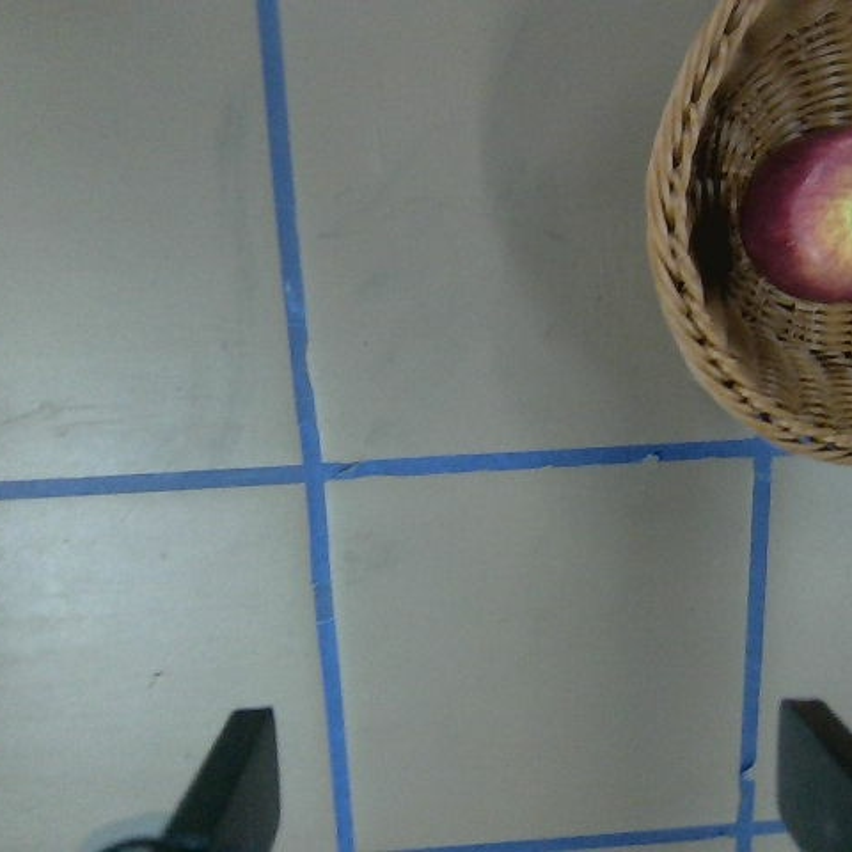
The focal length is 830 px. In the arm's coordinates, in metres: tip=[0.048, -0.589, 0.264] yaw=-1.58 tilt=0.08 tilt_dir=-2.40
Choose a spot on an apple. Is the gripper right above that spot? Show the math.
Apple: at (842, 205)
Where the gripper would land: (456, 450)
Offset right in the image ≈ 0.154 m
Offset up in the image ≈ 0.111 m
Image right, in the arm's axes = (cos(yaw), sin(yaw)) = (cos(-1.58), sin(-1.58)) = (-0.009, -1.000)
Image up, in the arm's axes = (-sin(yaw), cos(yaw)) = (1.000, -0.009)
Move = offset right * image right + offset up * image up = 0.154 * (-0.009, -1.000) + 0.111 * (1.000, -0.009) = (0.110, -0.155) m
Target = tip + move = (0.048, -0.589) + (0.110, -0.155) = (0.158, -0.744) m
Length of the move = sqrt(0.110^2 + (-0.155)^2) = 0.190 m
Lined up (within 0.02 m)? 0.190 >= 0.02, so no
